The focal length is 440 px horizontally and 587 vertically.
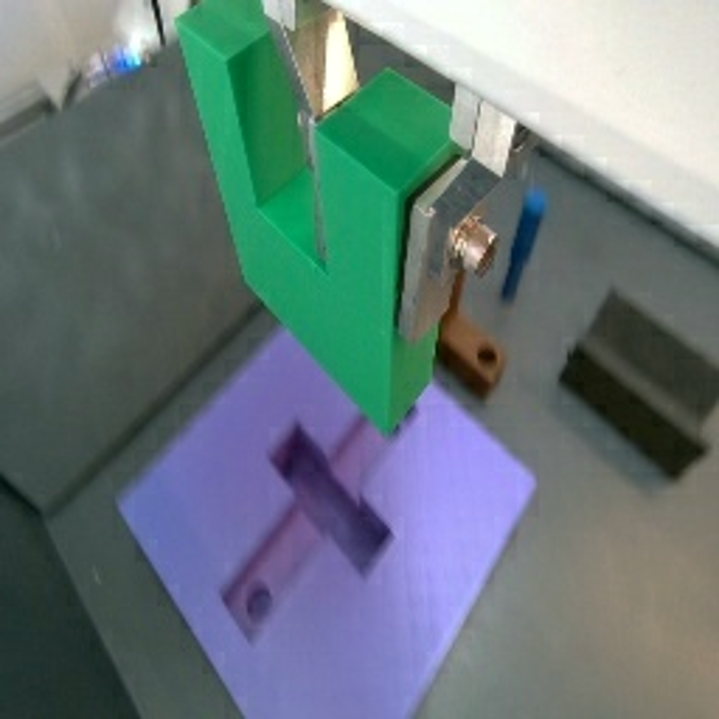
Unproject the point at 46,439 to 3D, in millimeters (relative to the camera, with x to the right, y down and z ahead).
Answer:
(-263, 50, 377)

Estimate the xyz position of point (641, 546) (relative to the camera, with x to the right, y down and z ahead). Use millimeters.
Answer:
(246, 116, 368)

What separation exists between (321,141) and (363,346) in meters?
0.06

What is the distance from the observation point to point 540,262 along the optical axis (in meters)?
0.51

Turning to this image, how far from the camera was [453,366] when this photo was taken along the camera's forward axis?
1.439 feet

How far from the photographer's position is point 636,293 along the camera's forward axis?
485 millimetres

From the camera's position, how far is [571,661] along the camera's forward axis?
33.2 cm

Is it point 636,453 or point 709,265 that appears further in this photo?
point 709,265

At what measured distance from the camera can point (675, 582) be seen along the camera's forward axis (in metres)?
0.35

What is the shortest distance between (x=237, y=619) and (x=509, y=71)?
1.053ft

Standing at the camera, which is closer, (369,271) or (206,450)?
(369,271)

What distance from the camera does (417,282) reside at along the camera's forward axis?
12.7 centimetres

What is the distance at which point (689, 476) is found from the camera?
1.291 ft

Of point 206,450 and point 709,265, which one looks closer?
point 206,450

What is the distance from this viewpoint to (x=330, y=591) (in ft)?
1.00

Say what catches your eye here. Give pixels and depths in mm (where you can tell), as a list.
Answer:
- purple board (422, 537): 321 mm
- dark fixture (641, 386)

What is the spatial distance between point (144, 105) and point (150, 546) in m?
0.29

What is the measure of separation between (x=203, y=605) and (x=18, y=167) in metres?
0.30
